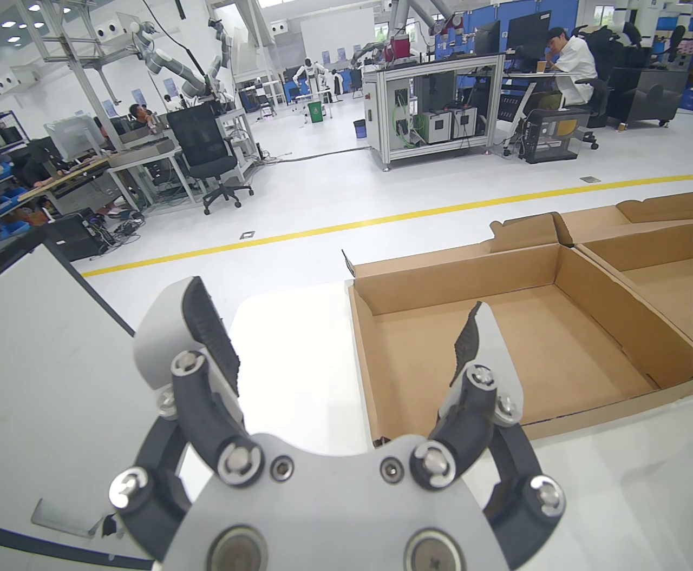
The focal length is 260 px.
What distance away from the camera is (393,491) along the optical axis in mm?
52

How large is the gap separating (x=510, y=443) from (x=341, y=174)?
10.916 feet

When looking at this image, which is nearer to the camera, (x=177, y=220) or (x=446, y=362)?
(x=446, y=362)

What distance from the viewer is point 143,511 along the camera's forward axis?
56mm

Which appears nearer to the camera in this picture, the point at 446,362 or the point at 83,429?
the point at 446,362

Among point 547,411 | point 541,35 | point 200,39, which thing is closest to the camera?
point 547,411

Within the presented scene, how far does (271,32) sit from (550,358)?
752.3 cm

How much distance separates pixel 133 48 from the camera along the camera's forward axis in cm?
286.8

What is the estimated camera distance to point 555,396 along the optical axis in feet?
0.87

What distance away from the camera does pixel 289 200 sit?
276.6cm

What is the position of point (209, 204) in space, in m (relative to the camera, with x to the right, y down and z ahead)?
(-1.501, -0.989, 2.975)

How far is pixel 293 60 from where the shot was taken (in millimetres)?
5461

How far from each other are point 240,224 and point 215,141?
1.10 meters

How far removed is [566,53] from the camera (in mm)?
2315

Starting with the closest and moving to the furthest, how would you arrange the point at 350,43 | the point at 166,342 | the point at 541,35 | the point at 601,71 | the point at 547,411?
the point at 166,342 → the point at 547,411 → the point at 541,35 → the point at 601,71 → the point at 350,43

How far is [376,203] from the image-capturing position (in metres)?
2.38

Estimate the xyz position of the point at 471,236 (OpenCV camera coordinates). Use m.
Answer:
(0.915, -0.366, 1.757)

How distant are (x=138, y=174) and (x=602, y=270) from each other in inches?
176.54

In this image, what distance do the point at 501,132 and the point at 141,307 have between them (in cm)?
400.8

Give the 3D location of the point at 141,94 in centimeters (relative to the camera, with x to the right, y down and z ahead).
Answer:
(-327.8, -323.8, 400.5)

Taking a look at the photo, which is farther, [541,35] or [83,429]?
[541,35]

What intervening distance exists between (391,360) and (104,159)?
4.30 metres

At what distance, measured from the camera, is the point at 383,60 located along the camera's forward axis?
271.7 cm
